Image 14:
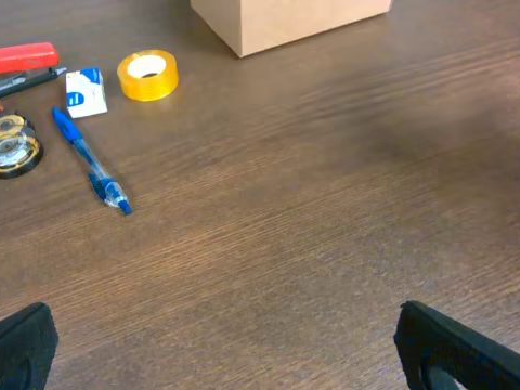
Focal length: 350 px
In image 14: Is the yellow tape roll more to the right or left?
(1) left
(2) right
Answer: 1
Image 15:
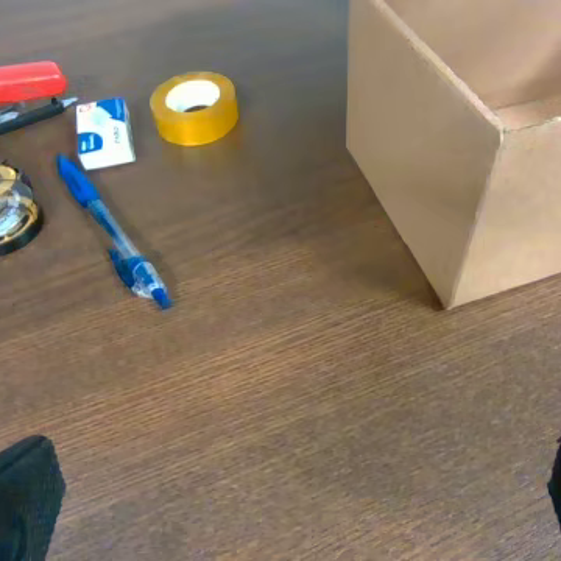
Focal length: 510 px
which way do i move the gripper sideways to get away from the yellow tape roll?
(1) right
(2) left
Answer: 1
